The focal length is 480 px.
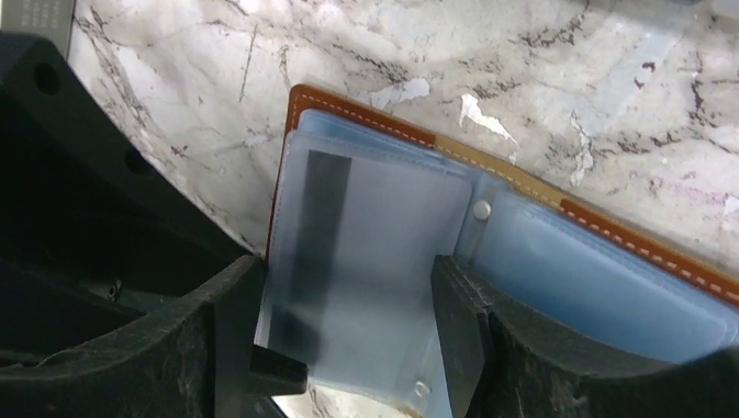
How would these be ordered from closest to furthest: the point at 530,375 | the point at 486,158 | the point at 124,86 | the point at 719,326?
the point at 530,375
the point at 719,326
the point at 486,158
the point at 124,86

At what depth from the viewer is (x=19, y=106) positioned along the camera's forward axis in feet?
0.37

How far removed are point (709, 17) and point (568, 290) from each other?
0.07 m

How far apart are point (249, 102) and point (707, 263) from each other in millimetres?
163

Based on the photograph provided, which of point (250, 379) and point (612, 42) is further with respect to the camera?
point (250, 379)

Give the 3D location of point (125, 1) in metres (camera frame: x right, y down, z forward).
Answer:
(-0.118, -0.101, 0.228)

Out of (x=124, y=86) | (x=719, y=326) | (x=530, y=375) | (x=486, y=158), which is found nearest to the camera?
(x=530, y=375)

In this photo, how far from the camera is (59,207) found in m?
0.14

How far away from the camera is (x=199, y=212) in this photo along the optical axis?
0.504ft

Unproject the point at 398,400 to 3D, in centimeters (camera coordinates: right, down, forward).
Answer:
(1.0, 7.0, 17.2)

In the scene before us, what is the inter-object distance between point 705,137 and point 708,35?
0.073ft

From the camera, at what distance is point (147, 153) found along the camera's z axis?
0.822 ft

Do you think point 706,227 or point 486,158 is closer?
point 706,227

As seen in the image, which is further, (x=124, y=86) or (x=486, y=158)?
(x=124, y=86)

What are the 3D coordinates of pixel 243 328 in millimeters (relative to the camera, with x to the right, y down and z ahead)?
(-33, 31, 125)

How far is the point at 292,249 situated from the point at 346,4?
82mm

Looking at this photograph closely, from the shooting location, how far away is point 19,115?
11.3 centimetres

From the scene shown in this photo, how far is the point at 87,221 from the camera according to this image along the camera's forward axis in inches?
5.71

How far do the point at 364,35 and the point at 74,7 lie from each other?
199 millimetres

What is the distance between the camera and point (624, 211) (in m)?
0.12

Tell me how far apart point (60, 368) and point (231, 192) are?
6.10 inches

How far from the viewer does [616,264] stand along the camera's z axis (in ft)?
0.39

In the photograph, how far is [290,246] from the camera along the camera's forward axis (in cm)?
15.0
